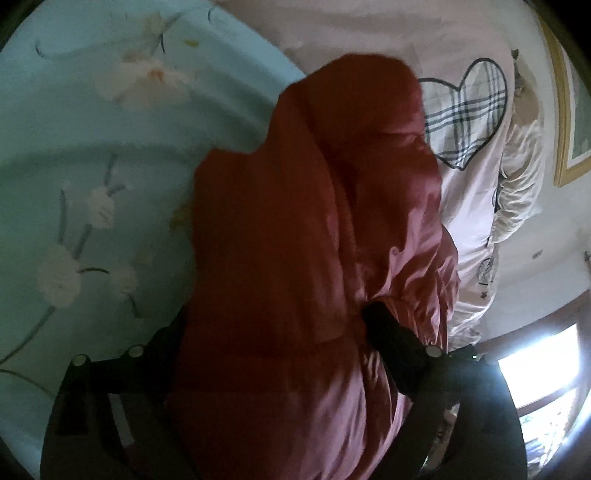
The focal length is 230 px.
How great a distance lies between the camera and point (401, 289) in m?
0.136

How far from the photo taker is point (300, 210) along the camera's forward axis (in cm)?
8.2

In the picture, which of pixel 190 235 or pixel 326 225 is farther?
pixel 190 235

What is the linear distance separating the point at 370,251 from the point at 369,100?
0.079m

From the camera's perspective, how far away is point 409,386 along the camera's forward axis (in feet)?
0.191

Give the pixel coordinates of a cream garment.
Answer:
(521, 185)

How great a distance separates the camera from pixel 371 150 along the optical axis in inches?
4.03

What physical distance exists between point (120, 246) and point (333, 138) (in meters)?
0.123

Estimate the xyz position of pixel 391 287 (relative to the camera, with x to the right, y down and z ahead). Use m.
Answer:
(0.069, 0.030, 0.134)

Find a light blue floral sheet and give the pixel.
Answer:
(74, 148)

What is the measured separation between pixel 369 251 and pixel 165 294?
110 millimetres

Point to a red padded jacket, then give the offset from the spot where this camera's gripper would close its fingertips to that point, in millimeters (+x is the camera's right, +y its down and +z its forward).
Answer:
[307,240], offset (8, -35, -52)

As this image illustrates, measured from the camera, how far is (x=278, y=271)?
7.6 centimetres

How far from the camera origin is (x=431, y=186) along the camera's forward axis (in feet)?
0.389

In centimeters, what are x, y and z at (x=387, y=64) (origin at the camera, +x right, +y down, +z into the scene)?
(5.9, -10.2, 9.1)

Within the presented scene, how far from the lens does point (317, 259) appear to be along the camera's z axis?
77 mm

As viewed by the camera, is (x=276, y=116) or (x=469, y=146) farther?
(x=469, y=146)

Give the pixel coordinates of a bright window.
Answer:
(547, 369)

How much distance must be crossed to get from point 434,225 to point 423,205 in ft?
0.113

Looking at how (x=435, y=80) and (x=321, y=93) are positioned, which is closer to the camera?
(x=321, y=93)

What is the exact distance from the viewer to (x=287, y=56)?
0.632 feet
